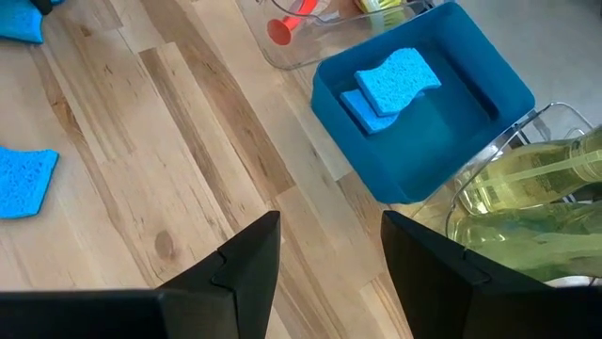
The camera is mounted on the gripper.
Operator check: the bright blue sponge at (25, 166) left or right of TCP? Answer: left
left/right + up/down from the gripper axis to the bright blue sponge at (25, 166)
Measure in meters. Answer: 0.277 left, 0.042 down
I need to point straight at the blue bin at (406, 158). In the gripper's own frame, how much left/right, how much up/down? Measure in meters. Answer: 0.121 right, 0.074 down
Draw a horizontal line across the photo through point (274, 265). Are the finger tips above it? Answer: yes
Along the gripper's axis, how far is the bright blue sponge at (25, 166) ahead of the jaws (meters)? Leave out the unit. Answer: 0.171
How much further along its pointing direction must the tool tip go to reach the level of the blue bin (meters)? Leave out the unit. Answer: 0.289
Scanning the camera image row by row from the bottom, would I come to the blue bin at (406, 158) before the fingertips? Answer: no
